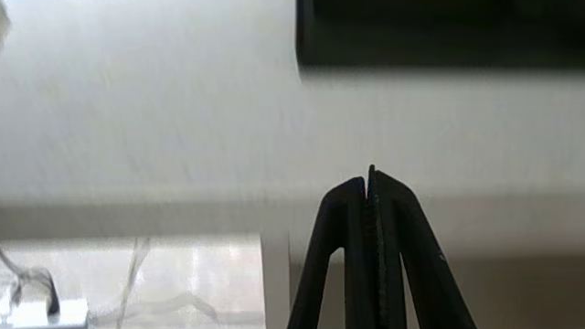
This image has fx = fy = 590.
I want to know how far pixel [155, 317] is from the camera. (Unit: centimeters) 128.2 centimeters
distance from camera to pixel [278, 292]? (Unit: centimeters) 39.9 centimeters
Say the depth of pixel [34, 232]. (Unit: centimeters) 36.3 centimeters
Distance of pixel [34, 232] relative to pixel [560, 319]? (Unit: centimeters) 64.3 centimeters
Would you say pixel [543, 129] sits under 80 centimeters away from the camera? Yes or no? yes
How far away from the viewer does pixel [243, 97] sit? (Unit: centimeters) 44.6 centimeters
